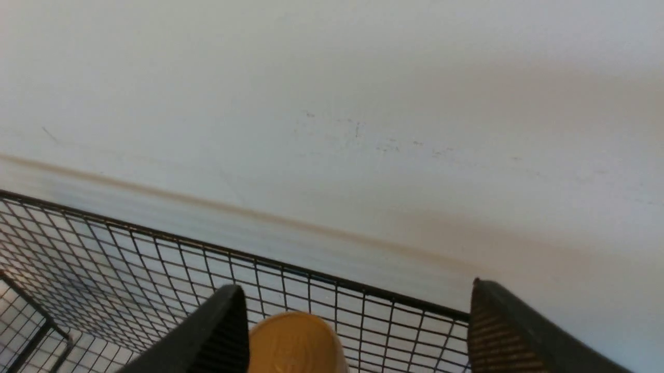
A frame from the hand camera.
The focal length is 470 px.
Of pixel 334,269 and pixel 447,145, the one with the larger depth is pixel 334,269.
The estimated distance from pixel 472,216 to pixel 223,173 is 13.5 cm.
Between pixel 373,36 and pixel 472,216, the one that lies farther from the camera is pixel 472,216.
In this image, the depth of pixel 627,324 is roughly 25.4 cm.
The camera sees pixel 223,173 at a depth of 26.3 cm.
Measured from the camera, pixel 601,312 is 25.3 cm away.
